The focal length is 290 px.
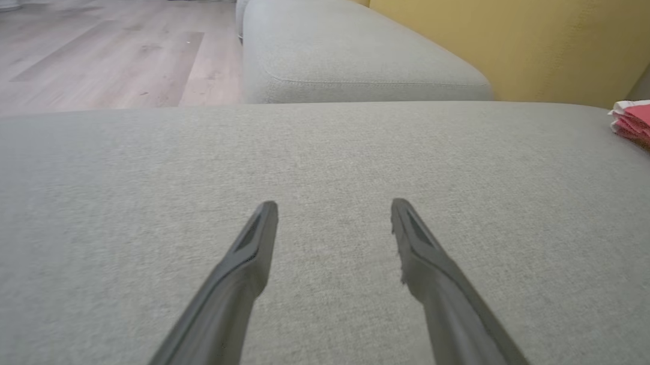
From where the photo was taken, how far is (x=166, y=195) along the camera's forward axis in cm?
21.5

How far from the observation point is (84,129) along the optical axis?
11.38 inches

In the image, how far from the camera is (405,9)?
113.9 centimetres

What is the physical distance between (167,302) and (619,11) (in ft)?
2.834

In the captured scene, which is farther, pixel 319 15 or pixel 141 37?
pixel 141 37

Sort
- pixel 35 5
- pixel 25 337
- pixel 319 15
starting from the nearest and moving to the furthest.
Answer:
pixel 25 337 < pixel 319 15 < pixel 35 5

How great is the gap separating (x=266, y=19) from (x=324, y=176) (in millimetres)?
837

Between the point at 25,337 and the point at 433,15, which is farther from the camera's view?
the point at 433,15

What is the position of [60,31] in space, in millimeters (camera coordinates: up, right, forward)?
(978, -1709, 1843)

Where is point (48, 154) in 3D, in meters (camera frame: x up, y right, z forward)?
(0.025, -0.240, 0.251)

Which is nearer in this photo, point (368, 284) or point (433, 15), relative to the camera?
point (368, 284)

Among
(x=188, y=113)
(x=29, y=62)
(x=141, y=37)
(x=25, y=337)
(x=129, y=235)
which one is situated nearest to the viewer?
(x=25, y=337)

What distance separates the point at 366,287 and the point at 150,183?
0.583 feet

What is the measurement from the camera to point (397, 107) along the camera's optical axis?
0.388 metres

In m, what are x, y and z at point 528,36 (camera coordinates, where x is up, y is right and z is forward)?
(0.332, 0.459, 0.636)

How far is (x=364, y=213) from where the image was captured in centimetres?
21.4

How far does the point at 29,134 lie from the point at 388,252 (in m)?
0.351

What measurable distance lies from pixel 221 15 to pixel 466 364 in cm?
314.6

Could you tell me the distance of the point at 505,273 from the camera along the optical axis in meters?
0.184

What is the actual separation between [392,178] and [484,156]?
0.366 ft

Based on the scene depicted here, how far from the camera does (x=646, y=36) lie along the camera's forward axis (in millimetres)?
573

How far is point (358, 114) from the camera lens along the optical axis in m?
0.354

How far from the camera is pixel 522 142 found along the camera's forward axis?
0.323 metres
